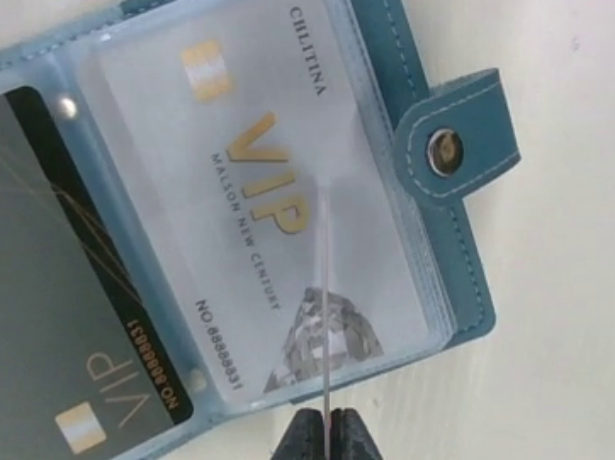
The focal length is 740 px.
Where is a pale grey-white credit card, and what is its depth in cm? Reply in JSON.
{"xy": [260, 61], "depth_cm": 16.4}
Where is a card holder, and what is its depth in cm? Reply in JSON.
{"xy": [135, 214], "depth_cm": 17.3}
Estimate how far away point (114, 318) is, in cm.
17.3
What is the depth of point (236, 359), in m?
0.19
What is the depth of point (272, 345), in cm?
18.2
